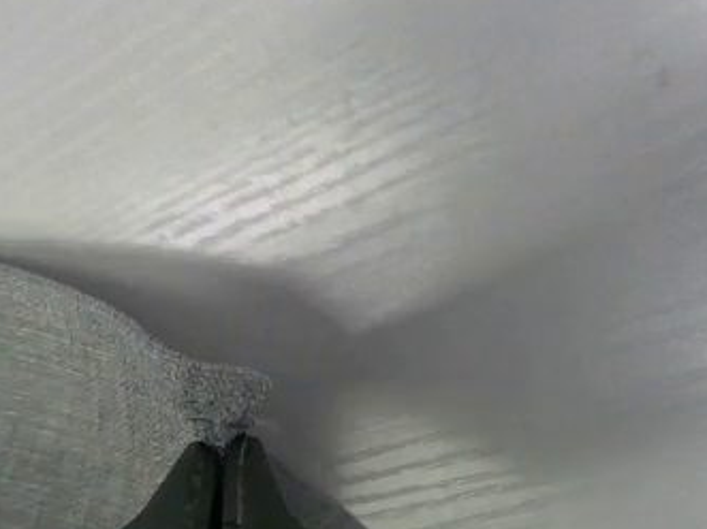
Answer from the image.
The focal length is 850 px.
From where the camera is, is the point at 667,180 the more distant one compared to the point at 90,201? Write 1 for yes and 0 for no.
0
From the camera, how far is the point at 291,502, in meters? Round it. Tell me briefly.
Around 0.16m.
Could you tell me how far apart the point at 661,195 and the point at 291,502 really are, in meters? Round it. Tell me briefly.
0.09m
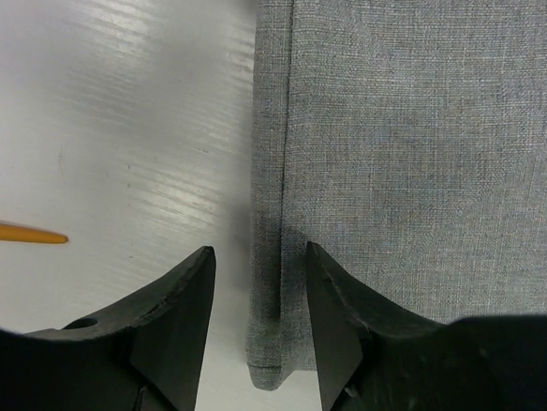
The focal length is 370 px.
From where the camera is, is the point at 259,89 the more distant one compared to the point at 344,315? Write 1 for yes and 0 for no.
1
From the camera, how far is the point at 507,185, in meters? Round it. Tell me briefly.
Around 0.16m.
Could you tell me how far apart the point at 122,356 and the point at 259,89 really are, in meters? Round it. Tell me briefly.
0.11m
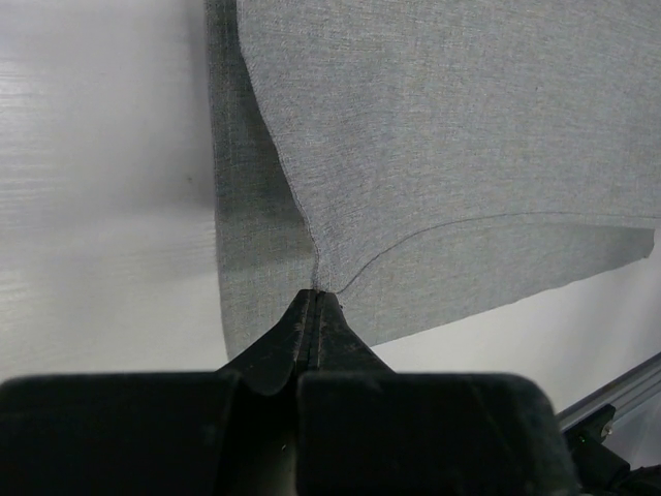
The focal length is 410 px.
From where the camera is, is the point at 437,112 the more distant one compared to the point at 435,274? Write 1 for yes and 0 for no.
0
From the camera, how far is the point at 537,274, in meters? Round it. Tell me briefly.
Around 0.35m.
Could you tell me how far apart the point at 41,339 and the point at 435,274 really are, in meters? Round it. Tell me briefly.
0.22m
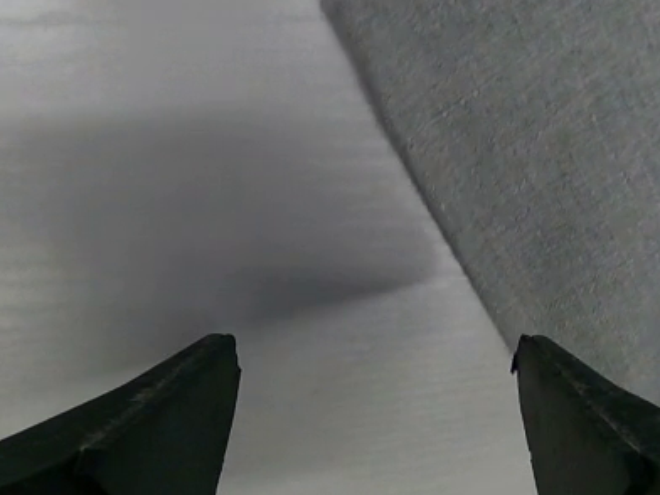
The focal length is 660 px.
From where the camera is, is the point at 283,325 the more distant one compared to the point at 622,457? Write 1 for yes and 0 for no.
1
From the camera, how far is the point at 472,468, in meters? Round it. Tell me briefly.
Around 0.20m.
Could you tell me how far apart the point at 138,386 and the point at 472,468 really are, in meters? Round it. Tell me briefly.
0.12m
